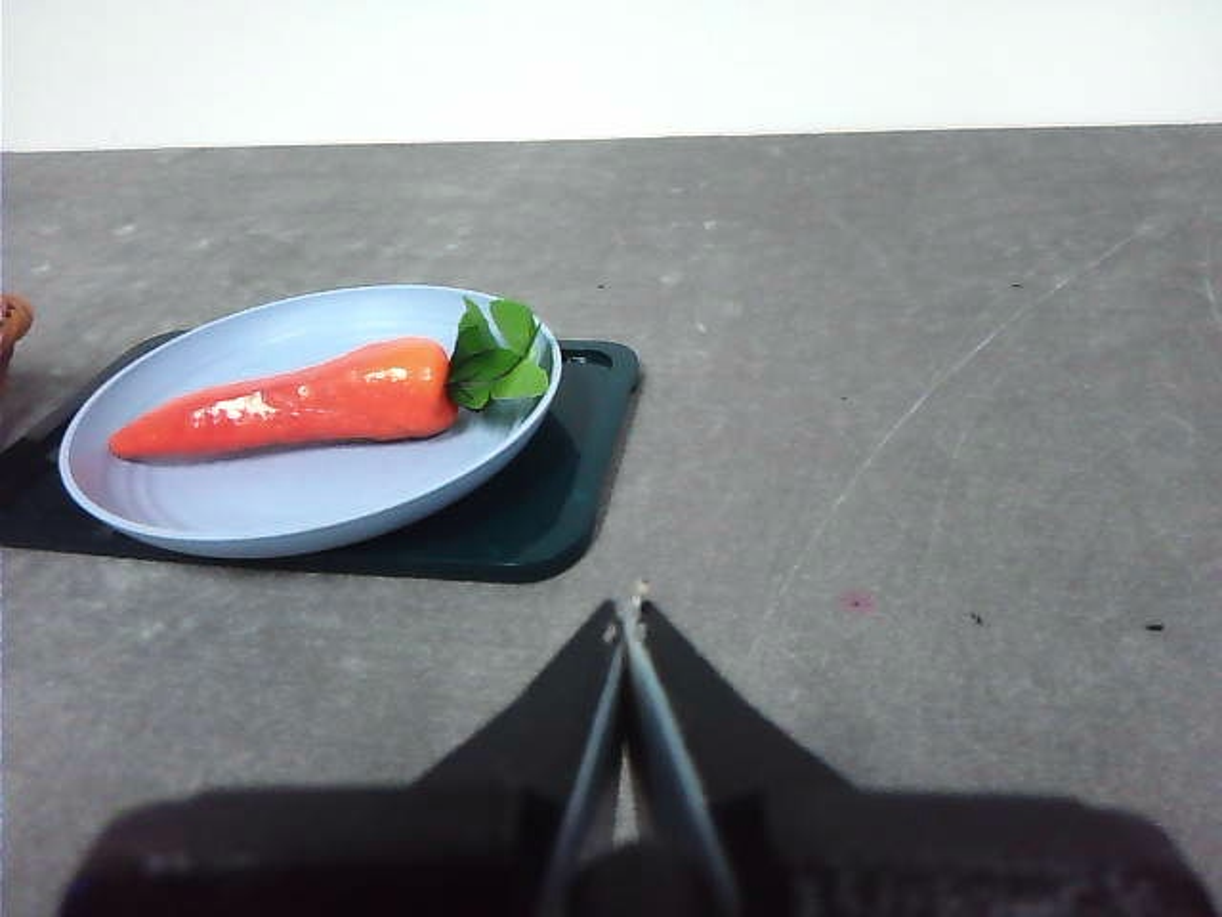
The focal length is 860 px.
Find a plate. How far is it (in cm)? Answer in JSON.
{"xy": [294, 501], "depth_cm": 33.5}
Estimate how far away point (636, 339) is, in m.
0.439
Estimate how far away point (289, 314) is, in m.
0.420
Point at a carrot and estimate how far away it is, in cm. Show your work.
Location: (388, 390)
Endpoints: (180, 458), (533, 340)
Size in the image = sqrt((533 - 180)^2 + (458 - 340)^2) = 372 px
Physical size: about 14.9 cm
Depth = focal length * physical size / size in the image = 860 * 14.9 / 372 = 34.4 cm
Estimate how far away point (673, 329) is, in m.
0.444
